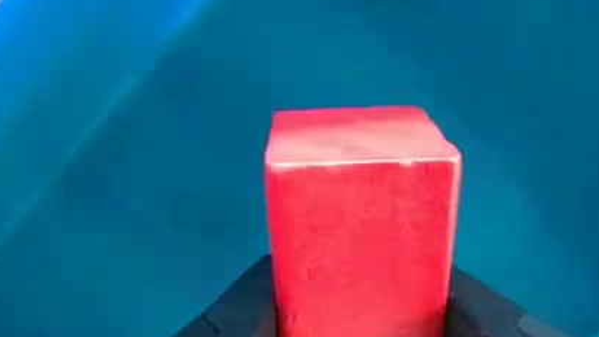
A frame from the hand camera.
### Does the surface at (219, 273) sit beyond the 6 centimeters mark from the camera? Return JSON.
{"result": true}

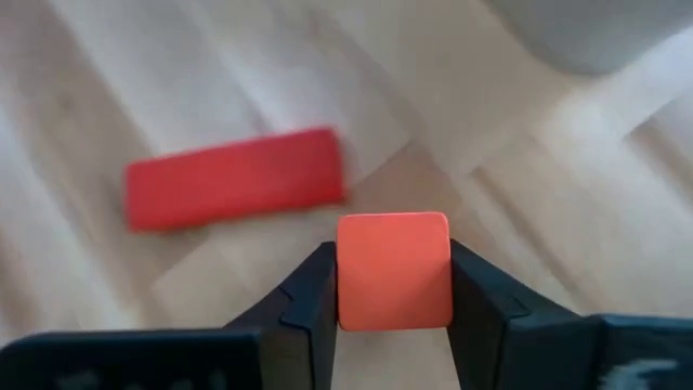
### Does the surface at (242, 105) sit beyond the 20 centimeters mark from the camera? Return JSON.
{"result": false}

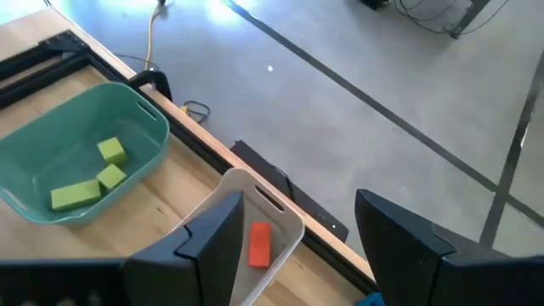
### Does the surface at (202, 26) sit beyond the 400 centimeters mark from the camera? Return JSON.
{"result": false}

